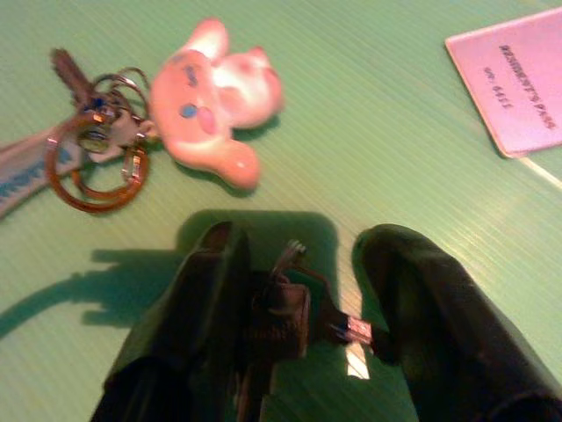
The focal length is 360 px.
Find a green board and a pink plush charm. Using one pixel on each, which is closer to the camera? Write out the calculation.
Green board: at (379, 140), depth: about 12.4 cm
Pink plush charm: at (209, 91), depth: about 10.1 cm
Compare the depths: 10.1 < 12.4
Closer: pink plush charm
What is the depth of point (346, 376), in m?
0.097
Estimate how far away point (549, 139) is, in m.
0.120
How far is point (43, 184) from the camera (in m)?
0.118
